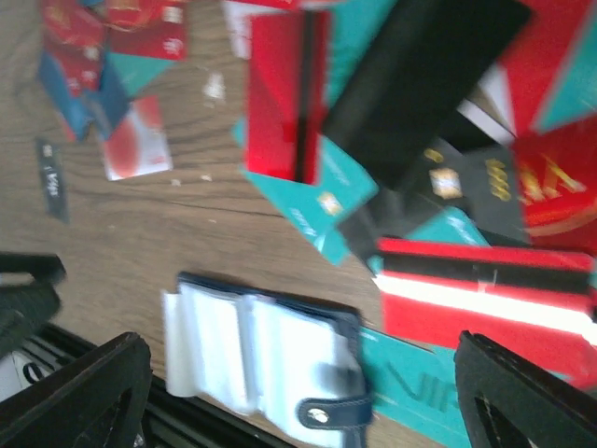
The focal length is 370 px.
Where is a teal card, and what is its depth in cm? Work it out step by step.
Position in the image: (137, 70)
Endpoints: (134, 96), (140, 56)
Size in the image = sqrt((140 - 134)^2 + (96 - 56)^2) = 40 px
True size: about 2.8 cm
Distance from the camera = focal length * true size / size in the image = 370 * 2.8 / 40 = 25.9 cm
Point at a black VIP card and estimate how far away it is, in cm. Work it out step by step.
Position in the image: (48, 153)
Endpoints: (46, 140), (58, 218)
Size in the image = sqrt((58 - 46)^2 + (218 - 140)^2) = 79 px
True size: about 8.3 cm
Distance from the camera = focal length * true size / size in the image = 370 * 8.3 / 79 = 38.9 cm
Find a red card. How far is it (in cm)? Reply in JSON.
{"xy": [286, 65], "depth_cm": 19.1}
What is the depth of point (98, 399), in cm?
7.2
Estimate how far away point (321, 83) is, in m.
0.183
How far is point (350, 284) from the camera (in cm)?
20.6
